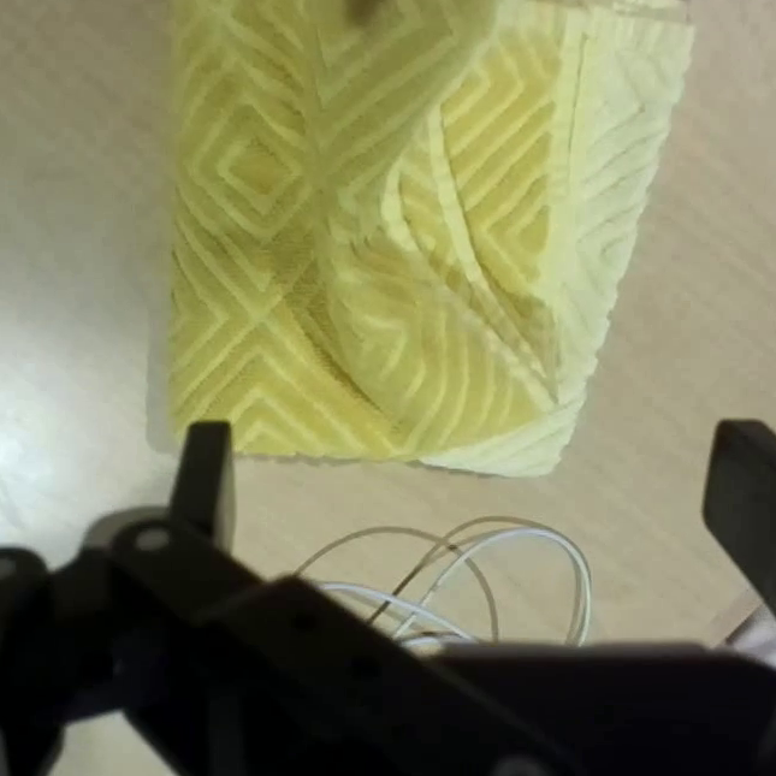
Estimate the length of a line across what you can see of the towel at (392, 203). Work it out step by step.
Physical size ≈ 19.0 cm
Opposite edges: (177, 201), (642, 207)
Apparent size = √((642 - 177)² + (207 - 201)²) = 465 px
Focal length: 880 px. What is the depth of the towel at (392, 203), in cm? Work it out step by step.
Distance from the camera = focal length · physical size / apparent size = 880 · 19.0 / 465 = 36.0 cm
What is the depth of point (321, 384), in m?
0.38
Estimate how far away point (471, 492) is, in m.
0.42
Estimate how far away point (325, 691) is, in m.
0.08
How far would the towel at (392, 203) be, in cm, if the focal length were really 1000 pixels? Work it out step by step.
Distance from the camera = focal length · physical size / apparent size = 1000 · 19.0 / 465 = 40.9 cm
